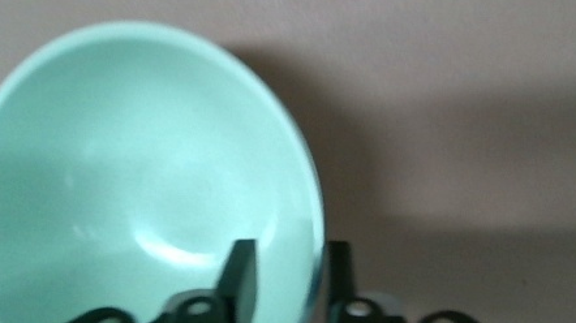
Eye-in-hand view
Starting from the current fingertip position, how should the arm move in the gripper frame to reach the green bowl at [128, 163]? Answer in a sentence. Answer: Measured from the fingertips in the gripper frame, the green bowl at [128, 163] lies 0.070 metres left, 0.023 metres up and 0.047 metres forward.
